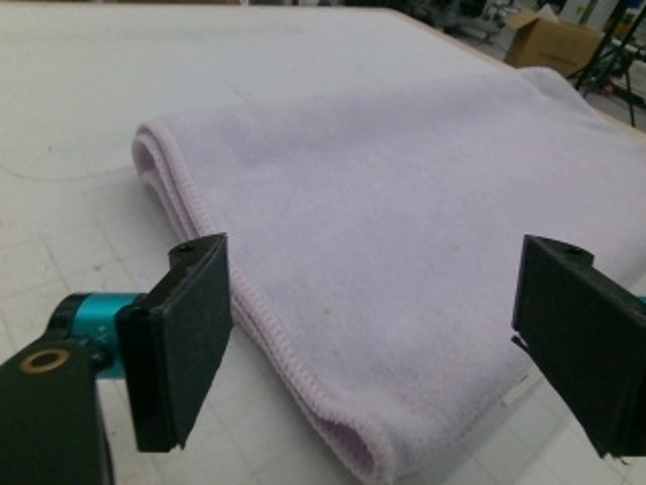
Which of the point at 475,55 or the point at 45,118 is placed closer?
the point at 45,118

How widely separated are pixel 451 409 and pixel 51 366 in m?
0.110

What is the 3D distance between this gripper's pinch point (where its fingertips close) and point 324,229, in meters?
0.078

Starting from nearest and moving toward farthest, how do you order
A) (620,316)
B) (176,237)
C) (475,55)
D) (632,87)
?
(620,316) < (176,237) < (475,55) < (632,87)

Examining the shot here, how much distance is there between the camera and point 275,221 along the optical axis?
0.606 feet

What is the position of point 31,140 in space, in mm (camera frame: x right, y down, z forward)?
(-140, -49, 212)

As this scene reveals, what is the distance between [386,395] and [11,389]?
0.102 m

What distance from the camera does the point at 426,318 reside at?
164 millimetres

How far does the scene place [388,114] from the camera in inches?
10.39

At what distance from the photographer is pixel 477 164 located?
0.264 meters

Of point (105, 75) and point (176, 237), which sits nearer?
point (176, 237)

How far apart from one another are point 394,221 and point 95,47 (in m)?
0.249

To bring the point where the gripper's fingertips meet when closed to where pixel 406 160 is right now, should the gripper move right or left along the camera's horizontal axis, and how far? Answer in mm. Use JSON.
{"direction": "right", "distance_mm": 36}

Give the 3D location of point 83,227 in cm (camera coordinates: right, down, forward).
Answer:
(-9.6, -0.6, 17.7)

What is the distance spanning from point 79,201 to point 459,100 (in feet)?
0.810

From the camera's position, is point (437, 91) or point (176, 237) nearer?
point (176, 237)

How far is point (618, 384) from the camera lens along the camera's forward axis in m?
0.068

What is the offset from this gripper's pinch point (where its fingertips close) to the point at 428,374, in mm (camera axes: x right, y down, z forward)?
(23, 36, 30)

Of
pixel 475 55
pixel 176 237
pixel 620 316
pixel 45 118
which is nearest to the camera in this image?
pixel 620 316

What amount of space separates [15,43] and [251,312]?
268mm

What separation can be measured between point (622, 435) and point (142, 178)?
202 millimetres

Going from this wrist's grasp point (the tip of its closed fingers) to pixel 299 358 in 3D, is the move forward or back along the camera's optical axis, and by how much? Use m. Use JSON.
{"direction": "forward", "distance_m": 0.024}

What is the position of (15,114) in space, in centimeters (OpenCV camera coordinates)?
(-15.8, -6.6, 22.6)

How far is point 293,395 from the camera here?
136mm

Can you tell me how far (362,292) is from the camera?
167 mm

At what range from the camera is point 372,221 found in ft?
0.657

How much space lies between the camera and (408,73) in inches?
15.85
